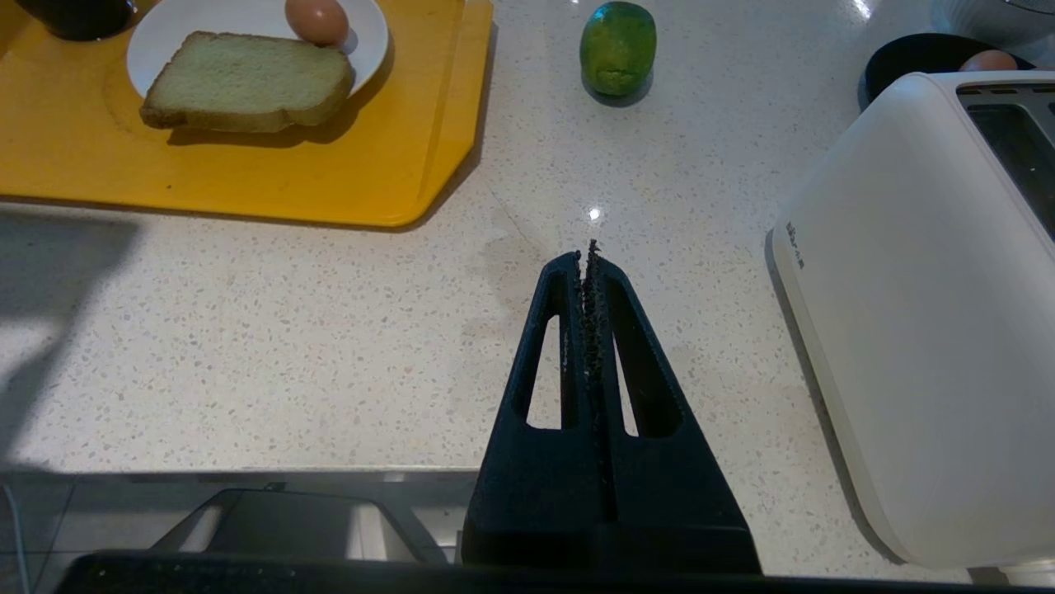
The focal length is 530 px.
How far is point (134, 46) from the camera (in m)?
0.422
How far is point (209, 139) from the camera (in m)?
0.407
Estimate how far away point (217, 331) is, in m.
0.336
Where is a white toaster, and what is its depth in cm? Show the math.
Position in the image: (931, 314)
Endpoints: (913, 72), (913, 562)
Size in the image = 562 − 72 = 490 px
Actual size ≈ 24.7 cm
Distance = focal length × actual size / size in the image = 530 × 24.7 / 490 = 26.7 cm
